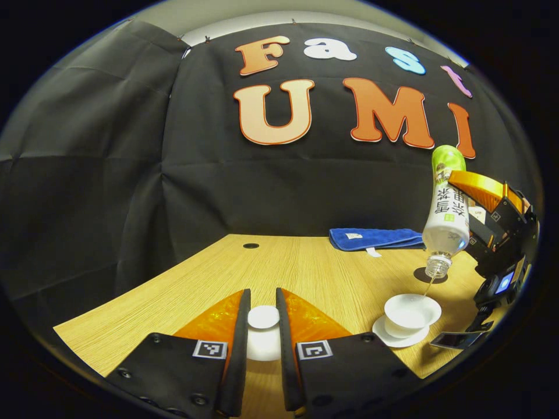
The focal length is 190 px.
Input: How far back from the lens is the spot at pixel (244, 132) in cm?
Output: 64.1
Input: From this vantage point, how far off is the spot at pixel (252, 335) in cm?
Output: 8.4
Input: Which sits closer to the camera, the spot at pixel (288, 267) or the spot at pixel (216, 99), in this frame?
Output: spot at pixel (288, 267)
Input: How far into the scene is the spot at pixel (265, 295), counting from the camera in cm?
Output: 30.5
